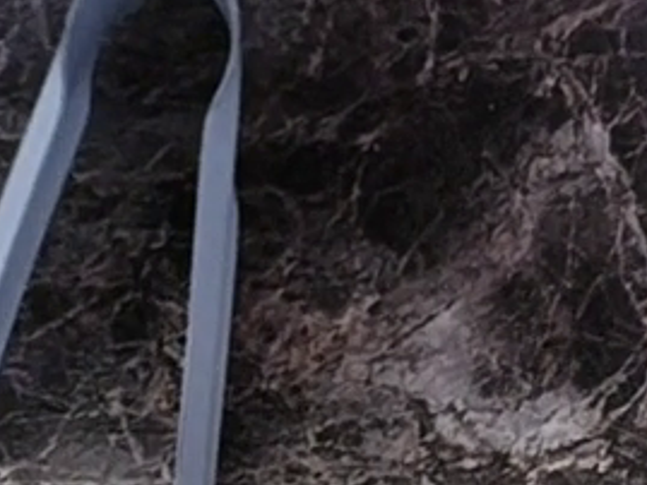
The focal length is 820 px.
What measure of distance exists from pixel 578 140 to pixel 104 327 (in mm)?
75

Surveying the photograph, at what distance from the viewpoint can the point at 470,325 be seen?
119mm

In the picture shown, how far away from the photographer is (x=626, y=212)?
0.381 feet

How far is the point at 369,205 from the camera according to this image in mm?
118

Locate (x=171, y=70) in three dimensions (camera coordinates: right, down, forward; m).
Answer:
(-0.022, -0.025, 0.117)

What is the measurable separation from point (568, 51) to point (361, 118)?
32 millimetres

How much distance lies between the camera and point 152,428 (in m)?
0.123

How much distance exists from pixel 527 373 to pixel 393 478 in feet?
0.083

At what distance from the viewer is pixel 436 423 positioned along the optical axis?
0.395 ft

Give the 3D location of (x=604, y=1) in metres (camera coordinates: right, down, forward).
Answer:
(0.042, -0.034, 0.113)

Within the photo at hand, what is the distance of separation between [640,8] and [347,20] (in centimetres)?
4.4

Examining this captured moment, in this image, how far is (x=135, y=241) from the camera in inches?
4.73

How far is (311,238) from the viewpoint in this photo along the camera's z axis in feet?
0.389

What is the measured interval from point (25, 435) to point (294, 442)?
0.141 feet

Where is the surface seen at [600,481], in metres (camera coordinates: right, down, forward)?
(0.043, 0.037, 0.120)

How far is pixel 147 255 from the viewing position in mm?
120

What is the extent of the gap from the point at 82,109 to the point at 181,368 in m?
0.042

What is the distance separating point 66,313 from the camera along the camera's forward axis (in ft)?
0.399
